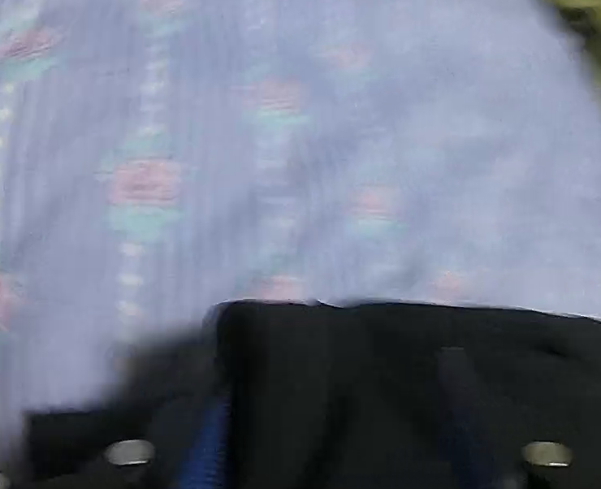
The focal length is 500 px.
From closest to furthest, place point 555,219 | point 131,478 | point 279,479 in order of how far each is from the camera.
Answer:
point 131,478, point 279,479, point 555,219

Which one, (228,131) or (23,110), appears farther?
(228,131)

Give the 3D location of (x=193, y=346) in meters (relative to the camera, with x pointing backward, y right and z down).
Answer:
(-0.148, -0.033, 0.031)

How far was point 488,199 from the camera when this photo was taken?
28.7cm

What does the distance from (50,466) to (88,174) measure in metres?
0.087

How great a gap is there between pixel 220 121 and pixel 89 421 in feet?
0.378

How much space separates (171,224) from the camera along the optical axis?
0.513ft

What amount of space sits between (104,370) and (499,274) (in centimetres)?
21.9

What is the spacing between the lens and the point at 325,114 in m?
0.220

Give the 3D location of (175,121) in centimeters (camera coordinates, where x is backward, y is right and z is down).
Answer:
(-17.0, -4.5, -4.3)

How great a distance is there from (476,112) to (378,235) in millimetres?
164

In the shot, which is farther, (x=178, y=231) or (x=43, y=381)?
(x=178, y=231)

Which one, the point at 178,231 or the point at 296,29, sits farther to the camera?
the point at 296,29

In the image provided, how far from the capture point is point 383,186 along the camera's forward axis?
22.7cm

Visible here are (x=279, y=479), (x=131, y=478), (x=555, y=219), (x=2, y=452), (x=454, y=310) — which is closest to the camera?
(x=131, y=478)

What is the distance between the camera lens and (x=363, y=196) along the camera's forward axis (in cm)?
21.5

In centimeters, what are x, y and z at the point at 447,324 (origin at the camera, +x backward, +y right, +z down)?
(-20.9, 6.4, 3.5)

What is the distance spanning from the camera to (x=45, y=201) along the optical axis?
13.4 cm

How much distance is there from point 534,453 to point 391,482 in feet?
0.309

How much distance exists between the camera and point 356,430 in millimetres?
165

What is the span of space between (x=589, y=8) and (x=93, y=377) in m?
0.893

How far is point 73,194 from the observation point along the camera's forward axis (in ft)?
0.458

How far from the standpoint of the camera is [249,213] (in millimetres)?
176
